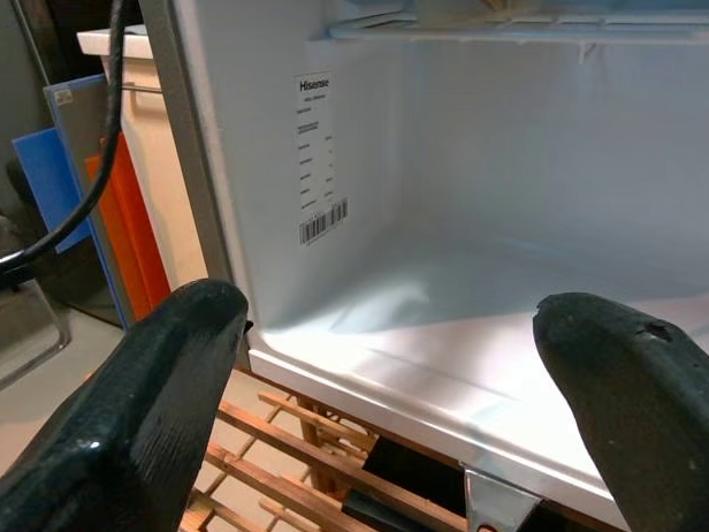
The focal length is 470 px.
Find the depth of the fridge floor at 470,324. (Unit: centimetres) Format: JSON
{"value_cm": 32.3}
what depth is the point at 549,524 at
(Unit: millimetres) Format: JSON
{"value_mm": 249}
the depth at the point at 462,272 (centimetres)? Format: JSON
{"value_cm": 36.9}
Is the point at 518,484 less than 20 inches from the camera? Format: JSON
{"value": true}
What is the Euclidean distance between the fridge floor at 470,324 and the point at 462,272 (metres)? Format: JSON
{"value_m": 0.059}
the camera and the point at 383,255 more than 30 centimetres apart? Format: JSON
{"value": true}
